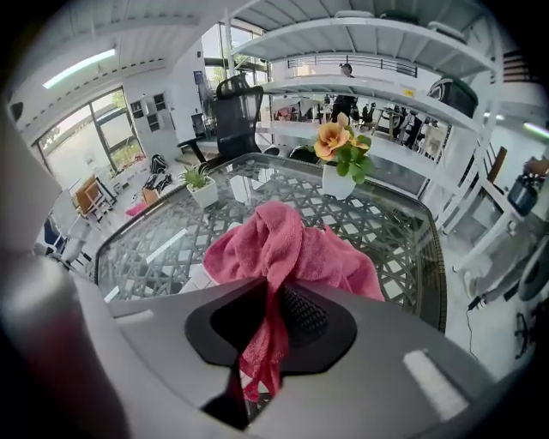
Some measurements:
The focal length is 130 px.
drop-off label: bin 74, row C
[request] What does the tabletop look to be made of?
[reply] The tabletop looks like clear glass over a patterned lattice.
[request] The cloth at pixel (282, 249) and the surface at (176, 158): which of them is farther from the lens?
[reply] The surface at (176, 158).
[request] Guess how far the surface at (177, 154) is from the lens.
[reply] Around 111.5 inches.
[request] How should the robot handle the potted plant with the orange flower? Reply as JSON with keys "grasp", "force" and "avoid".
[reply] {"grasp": "hold the white pot by its sides", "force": "gentle but secure", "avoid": "squeezing or pulling the petals and leaves"}
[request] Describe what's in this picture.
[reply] A gripper holds a pinkish-red cloth over a glass-topped table with two potted plants, with a black mesh chair and white shelving behind it in a bright workspace.
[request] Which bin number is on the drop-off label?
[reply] The label says bin 74.
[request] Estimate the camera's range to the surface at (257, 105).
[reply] Around 31.1 inches.
